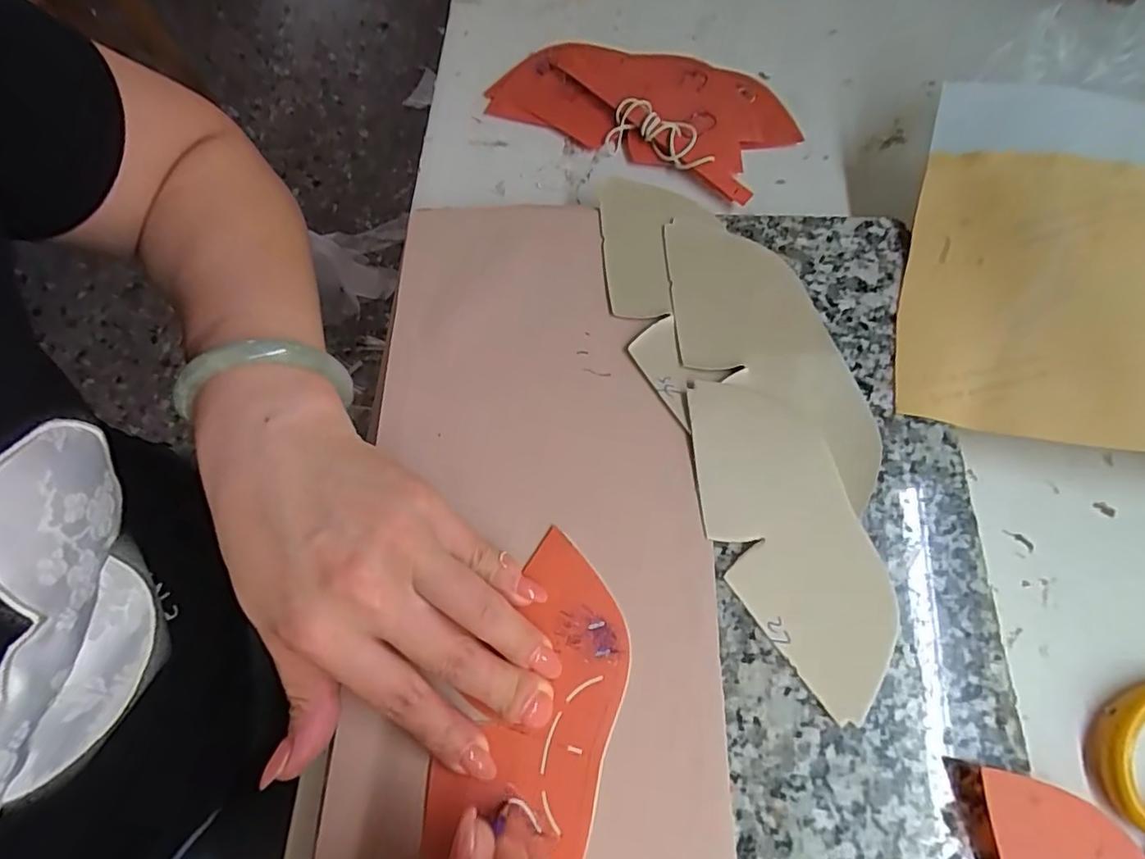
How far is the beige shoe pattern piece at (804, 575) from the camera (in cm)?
26.1
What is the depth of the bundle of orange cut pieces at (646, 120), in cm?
38.0
